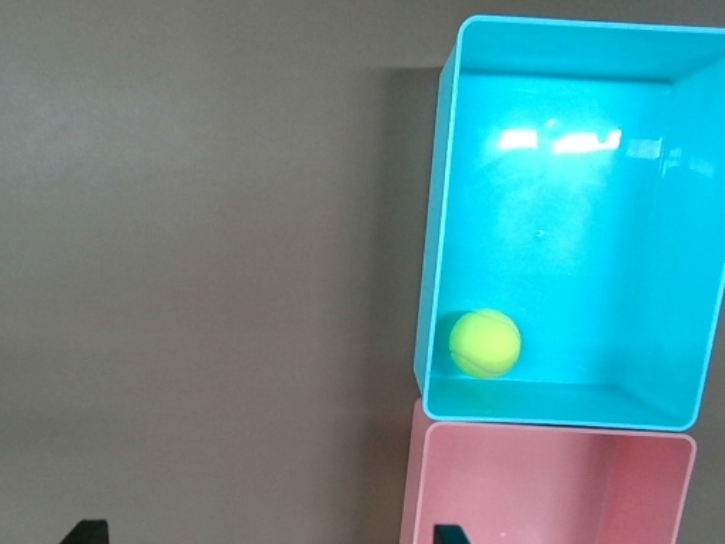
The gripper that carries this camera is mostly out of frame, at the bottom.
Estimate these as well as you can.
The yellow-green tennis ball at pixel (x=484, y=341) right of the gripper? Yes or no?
yes
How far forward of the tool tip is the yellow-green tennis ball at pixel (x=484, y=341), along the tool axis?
340 mm
